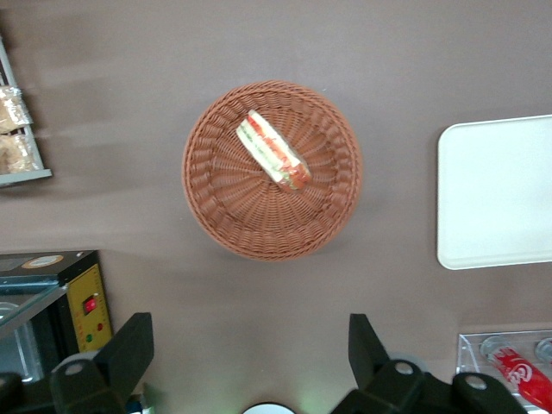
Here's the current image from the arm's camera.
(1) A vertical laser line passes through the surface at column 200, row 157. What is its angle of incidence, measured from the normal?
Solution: about 57 deg
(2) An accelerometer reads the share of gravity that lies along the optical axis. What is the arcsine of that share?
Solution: about 78 deg
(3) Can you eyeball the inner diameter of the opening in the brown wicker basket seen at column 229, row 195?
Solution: about 27.5 cm
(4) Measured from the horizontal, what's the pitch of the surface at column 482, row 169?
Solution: about 0 deg
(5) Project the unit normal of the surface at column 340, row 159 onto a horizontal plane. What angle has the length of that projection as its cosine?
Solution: about 31 deg
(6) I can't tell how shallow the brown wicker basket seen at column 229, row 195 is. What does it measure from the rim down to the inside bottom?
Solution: about 4.5 cm
